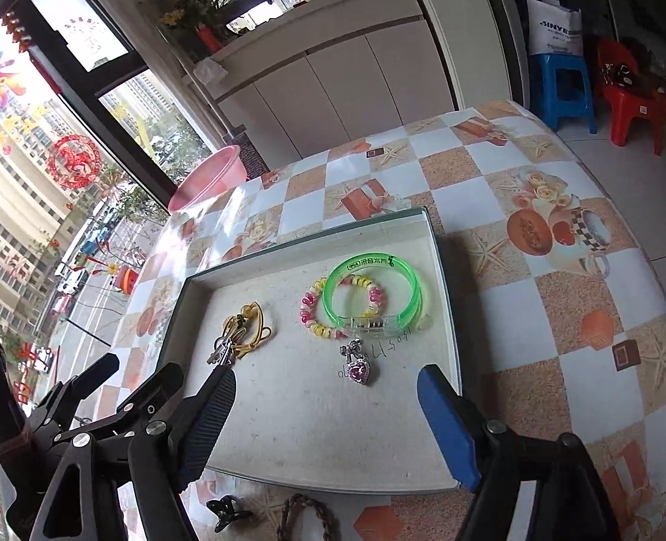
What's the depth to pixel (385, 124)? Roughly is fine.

approximately 52 inches

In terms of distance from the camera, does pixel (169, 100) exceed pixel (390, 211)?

yes

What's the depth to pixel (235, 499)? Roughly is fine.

approximately 7 inches

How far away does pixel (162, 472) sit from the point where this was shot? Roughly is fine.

approximately 2 inches

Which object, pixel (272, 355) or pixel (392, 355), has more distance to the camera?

pixel (272, 355)

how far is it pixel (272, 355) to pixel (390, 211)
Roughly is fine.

approximately 7 inches

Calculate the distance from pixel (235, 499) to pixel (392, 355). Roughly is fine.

approximately 7 inches

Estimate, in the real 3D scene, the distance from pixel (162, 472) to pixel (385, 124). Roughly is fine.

approximately 61 inches

